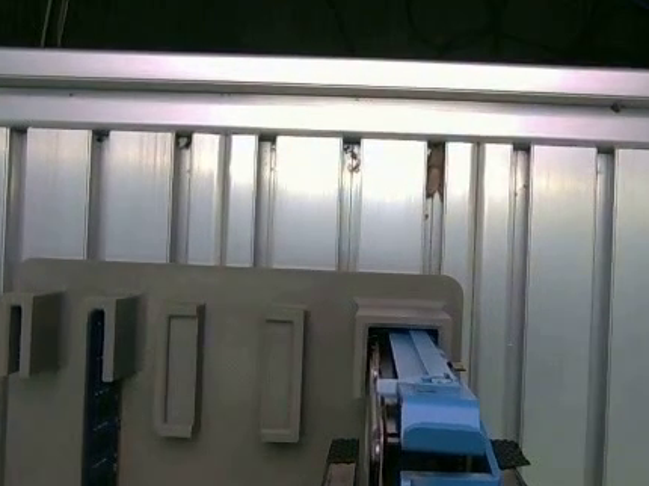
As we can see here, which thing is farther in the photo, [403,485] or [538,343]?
[538,343]

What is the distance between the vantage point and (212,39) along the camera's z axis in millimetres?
1141

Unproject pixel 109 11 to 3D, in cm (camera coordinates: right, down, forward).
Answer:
(-40.7, -44.1, 116.6)

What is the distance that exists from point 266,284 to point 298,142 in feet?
0.23

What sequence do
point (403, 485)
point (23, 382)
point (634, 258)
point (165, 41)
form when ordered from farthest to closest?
1. point (165, 41)
2. point (23, 382)
3. point (634, 258)
4. point (403, 485)

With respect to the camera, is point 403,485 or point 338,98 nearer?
point 403,485

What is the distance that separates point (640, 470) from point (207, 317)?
21.4 centimetres

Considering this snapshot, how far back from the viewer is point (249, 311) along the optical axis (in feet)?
0.91

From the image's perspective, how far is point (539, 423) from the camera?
0.894 feet

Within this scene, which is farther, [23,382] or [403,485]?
[23,382]

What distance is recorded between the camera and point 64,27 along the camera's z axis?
1177 mm

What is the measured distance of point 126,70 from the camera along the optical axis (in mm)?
292

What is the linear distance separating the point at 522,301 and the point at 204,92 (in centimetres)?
18.1

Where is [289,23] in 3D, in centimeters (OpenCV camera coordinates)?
(-6.5, -41.2, 112.4)

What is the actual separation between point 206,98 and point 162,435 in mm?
156

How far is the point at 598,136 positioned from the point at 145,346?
0.758 ft

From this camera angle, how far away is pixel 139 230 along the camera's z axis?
29.2 cm

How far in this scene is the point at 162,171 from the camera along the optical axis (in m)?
0.29

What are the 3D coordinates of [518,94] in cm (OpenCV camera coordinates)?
(9.1, -7.0, 27.3)

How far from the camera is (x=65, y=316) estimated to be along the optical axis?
11.19 inches

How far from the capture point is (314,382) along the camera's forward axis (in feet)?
0.89

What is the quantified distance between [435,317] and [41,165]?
201 millimetres

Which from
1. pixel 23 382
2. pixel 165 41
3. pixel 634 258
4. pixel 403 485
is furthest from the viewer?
pixel 165 41
